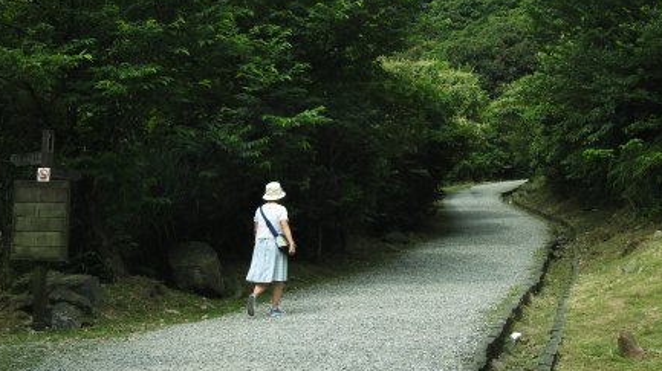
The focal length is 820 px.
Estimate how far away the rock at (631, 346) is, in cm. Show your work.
Opposite edges: (628, 332), (628, 358)
True span ~ 24.2 cm
Apparent span = 358 - 332 = 26 px
Distance from the camera = focal length * true span / apparent span = 820 * 24.2 / 26 = 763.2 cm
